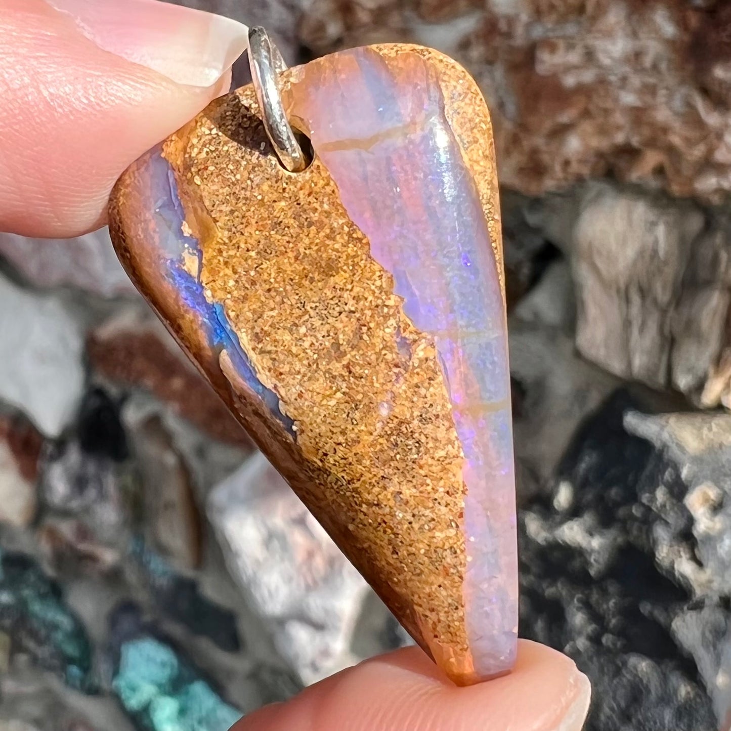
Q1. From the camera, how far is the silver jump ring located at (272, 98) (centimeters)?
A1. 6.2 centimeters

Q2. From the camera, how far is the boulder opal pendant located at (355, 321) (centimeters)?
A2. 6.3 centimeters

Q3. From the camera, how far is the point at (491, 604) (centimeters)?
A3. 6.6 centimeters

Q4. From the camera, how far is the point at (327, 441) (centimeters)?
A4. 6.4 centimeters

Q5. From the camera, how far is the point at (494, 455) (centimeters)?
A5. 6.5 centimeters

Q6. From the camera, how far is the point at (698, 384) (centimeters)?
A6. 7.3 centimeters

